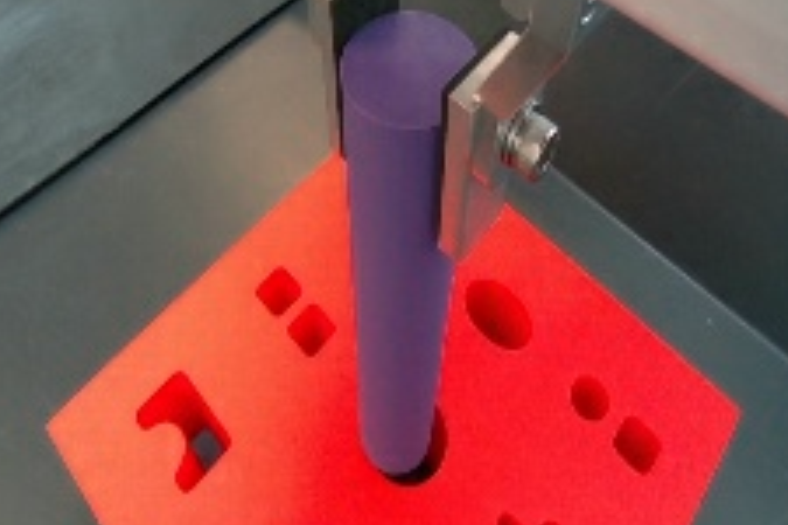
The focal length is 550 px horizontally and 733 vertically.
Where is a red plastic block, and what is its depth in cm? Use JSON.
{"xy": [527, 516], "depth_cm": 22.9}
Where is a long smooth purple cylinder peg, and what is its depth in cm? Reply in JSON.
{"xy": [397, 71], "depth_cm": 12.5}
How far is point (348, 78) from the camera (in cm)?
12.3
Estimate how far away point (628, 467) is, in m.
0.239
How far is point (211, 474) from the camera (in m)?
0.235
